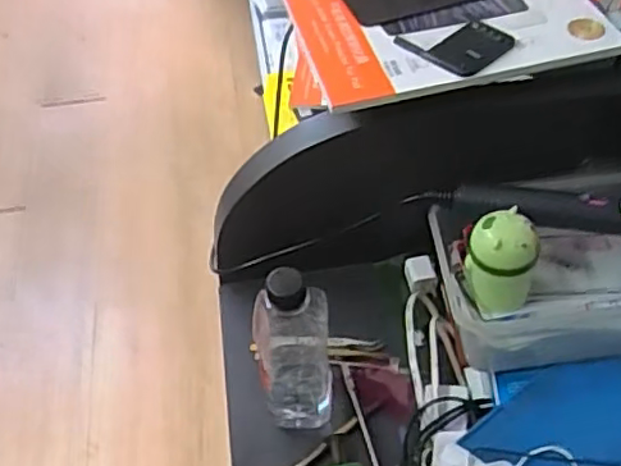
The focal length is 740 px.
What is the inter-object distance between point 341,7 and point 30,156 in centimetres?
162.1

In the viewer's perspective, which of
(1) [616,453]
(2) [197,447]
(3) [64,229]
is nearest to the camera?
(1) [616,453]

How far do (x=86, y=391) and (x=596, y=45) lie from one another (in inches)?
52.63

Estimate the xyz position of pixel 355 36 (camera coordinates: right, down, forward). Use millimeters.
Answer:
(40, -175, 657)

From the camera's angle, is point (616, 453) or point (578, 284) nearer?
point (616, 453)

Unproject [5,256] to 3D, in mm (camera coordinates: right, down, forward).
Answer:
(-752, 58, 1862)

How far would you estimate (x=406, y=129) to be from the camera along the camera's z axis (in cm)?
64.0

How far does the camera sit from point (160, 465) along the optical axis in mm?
1526

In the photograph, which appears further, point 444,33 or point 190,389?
point 190,389

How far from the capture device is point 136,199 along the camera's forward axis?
2.019m

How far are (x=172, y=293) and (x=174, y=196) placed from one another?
1.201 ft

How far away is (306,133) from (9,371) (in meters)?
1.273

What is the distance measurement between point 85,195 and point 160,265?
332 millimetres

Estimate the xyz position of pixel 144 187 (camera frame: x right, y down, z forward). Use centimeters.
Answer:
(-45.5, -12.5, 204.6)

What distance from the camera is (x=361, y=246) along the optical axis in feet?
2.443

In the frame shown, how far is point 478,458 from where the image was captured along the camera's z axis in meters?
0.603

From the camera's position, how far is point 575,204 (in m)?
0.621

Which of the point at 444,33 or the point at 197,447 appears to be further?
the point at 197,447

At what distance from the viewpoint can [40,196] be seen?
1974 millimetres

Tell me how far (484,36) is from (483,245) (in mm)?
188

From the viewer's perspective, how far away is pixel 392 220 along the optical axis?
0.701 metres

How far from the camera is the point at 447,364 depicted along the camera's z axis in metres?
0.721

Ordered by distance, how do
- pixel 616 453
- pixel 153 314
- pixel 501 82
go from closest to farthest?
pixel 616 453
pixel 501 82
pixel 153 314
